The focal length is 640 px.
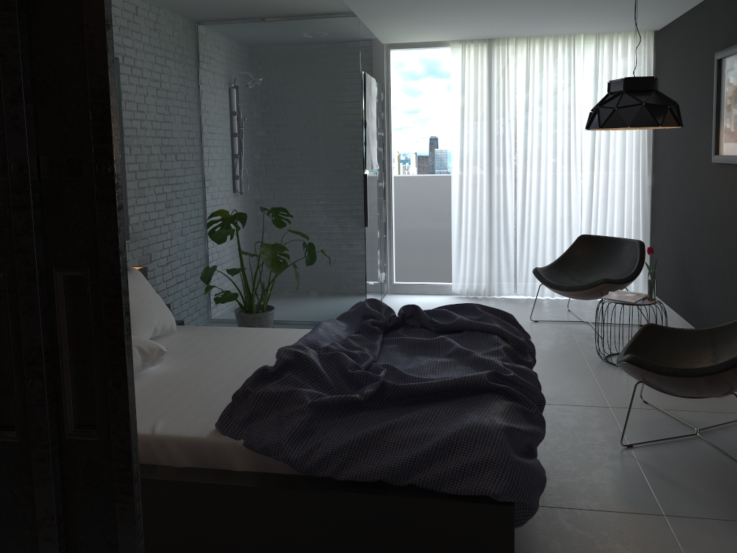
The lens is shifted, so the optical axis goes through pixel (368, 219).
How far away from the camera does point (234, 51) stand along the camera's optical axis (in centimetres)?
528

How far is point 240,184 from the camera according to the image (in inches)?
213

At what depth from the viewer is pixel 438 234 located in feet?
21.1

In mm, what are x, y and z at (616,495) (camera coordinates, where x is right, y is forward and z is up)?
(1039, 2664, -1156)

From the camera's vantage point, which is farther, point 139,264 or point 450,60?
point 450,60

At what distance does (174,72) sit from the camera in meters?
4.94

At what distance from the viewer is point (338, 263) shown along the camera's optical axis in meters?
5.33

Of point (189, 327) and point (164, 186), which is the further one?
point (164, 186)

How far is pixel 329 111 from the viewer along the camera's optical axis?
5200 millimetres

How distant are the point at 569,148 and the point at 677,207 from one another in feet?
3.81

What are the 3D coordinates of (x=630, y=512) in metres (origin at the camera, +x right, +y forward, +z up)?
(1.05, 2.54, -1.17)

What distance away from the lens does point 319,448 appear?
7.14 ft

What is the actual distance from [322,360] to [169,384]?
0.73m

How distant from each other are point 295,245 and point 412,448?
3.37m

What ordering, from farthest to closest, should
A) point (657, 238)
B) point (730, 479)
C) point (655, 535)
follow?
point (657, 238) > point (730, 479) > point (655, 535)

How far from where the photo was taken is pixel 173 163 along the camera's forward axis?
4.93 m

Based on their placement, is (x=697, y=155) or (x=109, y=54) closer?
(x=109, y=54)

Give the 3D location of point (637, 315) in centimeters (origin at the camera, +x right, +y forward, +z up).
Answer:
(233, 551, -83)

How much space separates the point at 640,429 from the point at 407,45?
418cm

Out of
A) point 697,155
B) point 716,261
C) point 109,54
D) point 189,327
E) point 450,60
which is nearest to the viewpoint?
point 109,54

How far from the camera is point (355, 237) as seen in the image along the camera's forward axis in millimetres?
5282

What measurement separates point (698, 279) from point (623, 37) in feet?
7.85

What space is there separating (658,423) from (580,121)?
3.29 metres
